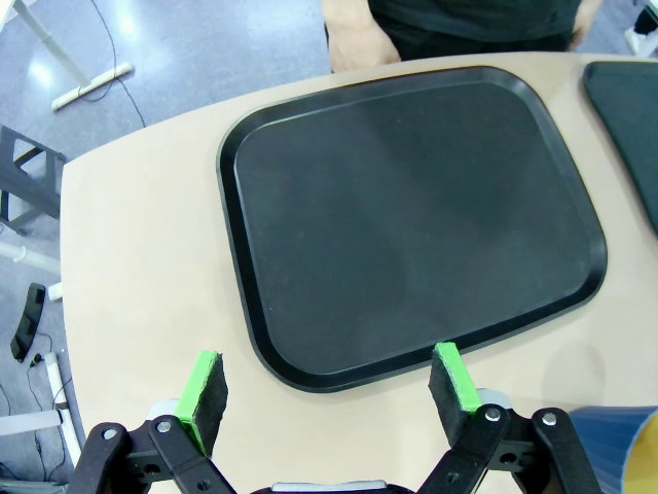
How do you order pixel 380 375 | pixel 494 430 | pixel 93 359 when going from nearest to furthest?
pixel 494 430 → pixel 380 375 → pixel 93 359

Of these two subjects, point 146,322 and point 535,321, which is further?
point 146,322

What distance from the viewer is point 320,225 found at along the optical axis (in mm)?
318

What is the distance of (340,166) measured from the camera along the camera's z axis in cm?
33.1

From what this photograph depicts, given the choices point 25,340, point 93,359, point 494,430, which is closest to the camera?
point 494,430

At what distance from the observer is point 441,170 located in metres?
0.33

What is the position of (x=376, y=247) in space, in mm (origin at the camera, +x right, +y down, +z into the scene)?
(41, -5, 312)

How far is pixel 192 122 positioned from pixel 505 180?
31.8 cm

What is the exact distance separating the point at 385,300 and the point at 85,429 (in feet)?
1.04

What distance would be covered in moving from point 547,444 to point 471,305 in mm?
230

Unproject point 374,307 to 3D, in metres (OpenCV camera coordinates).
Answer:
(0.038, 0.044, 0.300)

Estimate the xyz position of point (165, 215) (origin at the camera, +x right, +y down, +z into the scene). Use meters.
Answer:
(-0.156, -0.036, 0.331)

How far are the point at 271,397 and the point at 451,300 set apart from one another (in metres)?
0.17

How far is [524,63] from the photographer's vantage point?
364 mm

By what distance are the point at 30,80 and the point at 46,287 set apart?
1.37 meters

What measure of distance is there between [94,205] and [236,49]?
1.39 m

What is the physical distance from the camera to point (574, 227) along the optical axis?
0.31 meters

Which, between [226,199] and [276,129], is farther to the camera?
[276,129]

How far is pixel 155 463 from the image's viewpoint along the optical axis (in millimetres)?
89

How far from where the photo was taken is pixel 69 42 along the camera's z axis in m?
1.57

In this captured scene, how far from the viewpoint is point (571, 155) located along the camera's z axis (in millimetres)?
316

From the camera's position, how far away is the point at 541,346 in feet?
0.95
